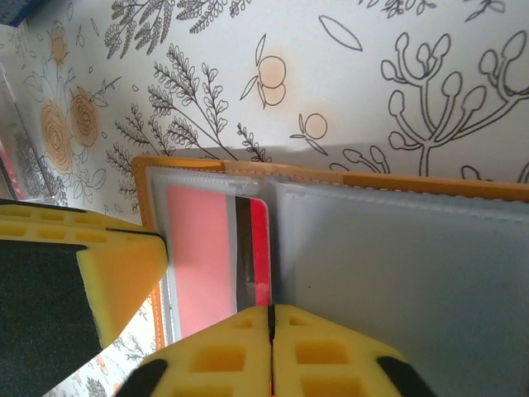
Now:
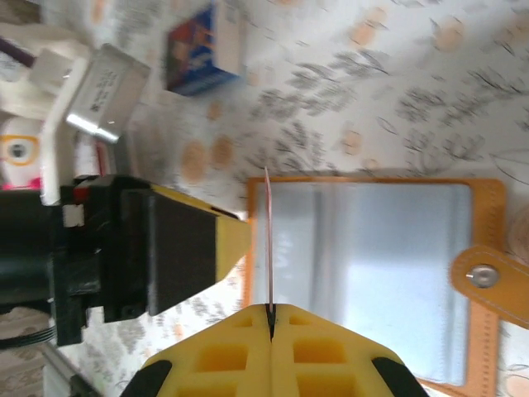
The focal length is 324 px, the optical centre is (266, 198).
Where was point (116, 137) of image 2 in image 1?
moved
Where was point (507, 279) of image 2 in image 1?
out of view
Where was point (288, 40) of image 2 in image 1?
out of view
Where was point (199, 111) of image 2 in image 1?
[41, 49]
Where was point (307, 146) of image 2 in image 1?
[198, 96]
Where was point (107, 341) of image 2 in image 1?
hidden
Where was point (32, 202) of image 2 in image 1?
moved
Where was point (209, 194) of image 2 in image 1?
[86, 185]
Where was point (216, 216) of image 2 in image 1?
moved
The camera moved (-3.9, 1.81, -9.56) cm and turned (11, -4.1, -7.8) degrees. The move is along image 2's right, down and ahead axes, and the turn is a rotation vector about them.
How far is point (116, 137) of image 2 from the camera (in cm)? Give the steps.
Same point in image 1: it moved, so can't triangulate
Depth by eye ≈ 15.3 cm
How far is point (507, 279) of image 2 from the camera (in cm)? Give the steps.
Same point in image 1: out of view, so can't triangulate
Depth by eye ≈ 13.5 cm
